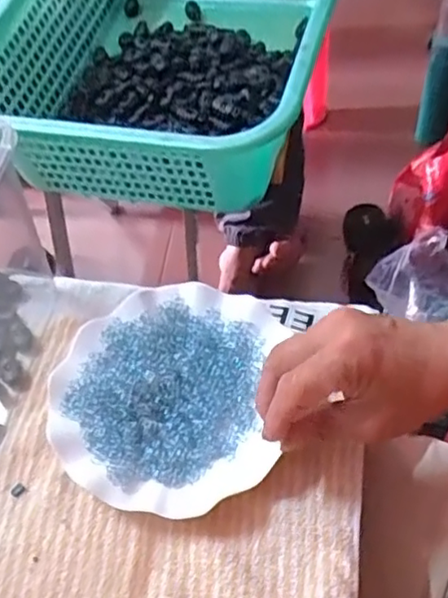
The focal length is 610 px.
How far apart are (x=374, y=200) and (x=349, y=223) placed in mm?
381

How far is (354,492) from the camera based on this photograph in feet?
1.278

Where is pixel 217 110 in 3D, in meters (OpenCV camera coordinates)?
(-0.005, -0.168, 0.627)

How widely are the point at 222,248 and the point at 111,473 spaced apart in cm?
80.8

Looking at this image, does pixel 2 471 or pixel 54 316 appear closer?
pixel 2 471

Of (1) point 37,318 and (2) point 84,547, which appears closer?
(2) point 84,547

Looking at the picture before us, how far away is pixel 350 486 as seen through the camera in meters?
0.391

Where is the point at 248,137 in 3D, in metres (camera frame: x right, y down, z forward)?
(0.019, -0.113, 0.487)

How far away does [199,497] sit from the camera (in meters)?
0.382

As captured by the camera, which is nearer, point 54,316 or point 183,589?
point 183,589

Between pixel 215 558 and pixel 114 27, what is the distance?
0.604m

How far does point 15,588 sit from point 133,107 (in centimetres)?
46.3

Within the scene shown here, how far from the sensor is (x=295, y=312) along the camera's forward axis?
0.493 m

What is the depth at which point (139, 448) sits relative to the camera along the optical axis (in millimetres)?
409

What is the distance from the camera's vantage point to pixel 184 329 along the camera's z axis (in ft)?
1.537

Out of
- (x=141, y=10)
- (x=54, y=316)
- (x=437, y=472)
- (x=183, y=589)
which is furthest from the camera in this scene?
(x=141, y=10)

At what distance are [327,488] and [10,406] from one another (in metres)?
0.251

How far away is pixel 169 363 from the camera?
0.448 m

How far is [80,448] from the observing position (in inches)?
16.35

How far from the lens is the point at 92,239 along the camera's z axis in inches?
48.84

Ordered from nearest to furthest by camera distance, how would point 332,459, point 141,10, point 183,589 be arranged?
point 183,589, point 332,459, point 141,10

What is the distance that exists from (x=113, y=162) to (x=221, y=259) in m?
0.637

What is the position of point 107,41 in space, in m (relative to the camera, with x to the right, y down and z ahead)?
(-0.122, -0.264, 0.740)
